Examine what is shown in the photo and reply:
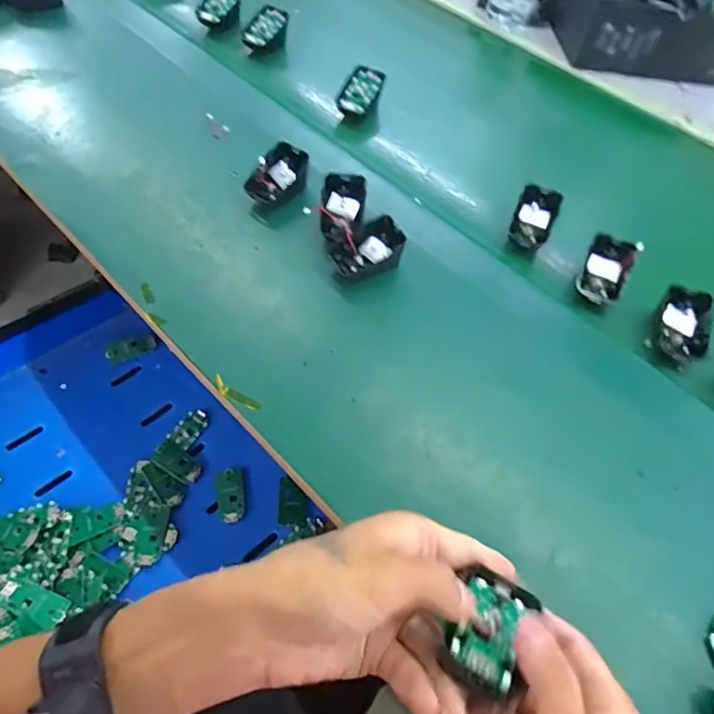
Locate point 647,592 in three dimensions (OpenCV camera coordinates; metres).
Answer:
(0.207, 0.168, 0.376)

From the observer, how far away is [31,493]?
609 mm

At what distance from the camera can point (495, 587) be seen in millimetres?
284

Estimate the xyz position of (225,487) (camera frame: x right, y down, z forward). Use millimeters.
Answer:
(-155, 154, 619)

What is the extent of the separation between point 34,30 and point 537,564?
35.90 inches

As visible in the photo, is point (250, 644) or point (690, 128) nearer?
point (250, 644)

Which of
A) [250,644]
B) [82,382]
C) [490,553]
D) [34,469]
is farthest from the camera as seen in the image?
[82,382]

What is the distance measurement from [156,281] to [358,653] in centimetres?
37.0

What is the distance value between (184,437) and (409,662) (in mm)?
472

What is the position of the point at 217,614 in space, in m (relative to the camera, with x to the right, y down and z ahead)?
(-0.063, 0.116, 0.238)

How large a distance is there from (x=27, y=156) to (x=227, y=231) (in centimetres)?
25.0

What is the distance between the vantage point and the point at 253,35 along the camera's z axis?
0.711 metres

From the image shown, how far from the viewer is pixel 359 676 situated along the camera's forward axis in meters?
0.257

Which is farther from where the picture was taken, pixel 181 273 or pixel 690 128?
pixel 690 128

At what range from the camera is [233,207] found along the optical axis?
0.558 m

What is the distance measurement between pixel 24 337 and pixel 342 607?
1.967 ft

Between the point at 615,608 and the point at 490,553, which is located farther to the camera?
the point at 615,608

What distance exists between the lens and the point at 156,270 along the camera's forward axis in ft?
1.632

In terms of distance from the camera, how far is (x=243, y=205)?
56.0 cm

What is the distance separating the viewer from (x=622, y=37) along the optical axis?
2.422ft

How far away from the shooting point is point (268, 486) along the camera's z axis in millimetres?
614

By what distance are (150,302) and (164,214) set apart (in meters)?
0.111

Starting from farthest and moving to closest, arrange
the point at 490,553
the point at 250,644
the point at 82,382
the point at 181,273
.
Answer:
the point at 82,382, the point at 181,273, the point at 490,553, the point at 250,644
